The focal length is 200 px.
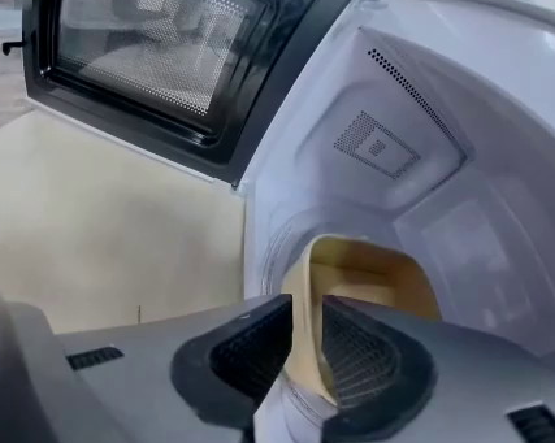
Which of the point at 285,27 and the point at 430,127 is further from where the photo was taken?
the point at 430,127

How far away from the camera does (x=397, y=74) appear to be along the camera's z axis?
115 mm

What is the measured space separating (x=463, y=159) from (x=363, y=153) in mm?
153

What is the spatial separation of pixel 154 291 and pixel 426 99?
31.3 cm

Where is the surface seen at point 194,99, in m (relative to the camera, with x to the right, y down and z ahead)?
(-0.089, -0.121, 0.175)

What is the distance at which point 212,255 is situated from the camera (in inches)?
8.40

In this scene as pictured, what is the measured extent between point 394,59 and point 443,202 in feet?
0.787

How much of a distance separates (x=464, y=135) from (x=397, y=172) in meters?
0.112

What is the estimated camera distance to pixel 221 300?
0.649 ft

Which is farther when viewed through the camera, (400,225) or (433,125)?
(400,225)

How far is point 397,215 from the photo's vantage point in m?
0.305

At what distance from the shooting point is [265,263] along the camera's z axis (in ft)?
0.600

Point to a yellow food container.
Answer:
[373, 266]

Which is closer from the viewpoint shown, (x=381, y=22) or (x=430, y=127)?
(x=381, y=22)

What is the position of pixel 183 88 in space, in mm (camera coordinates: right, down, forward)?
(-99, -129, 167)

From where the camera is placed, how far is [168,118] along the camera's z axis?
0.618 feet

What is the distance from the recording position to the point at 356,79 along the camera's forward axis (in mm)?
127

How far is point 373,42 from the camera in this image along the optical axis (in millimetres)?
96
